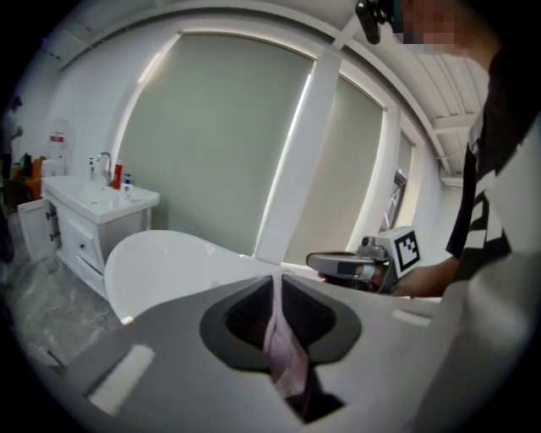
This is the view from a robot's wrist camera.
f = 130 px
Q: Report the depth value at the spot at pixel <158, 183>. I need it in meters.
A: 0.821 m
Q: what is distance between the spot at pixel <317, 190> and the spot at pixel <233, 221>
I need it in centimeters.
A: 76.6 cm
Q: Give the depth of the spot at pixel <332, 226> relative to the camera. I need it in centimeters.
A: 119.0 cm
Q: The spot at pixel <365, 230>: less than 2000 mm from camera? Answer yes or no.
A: yes
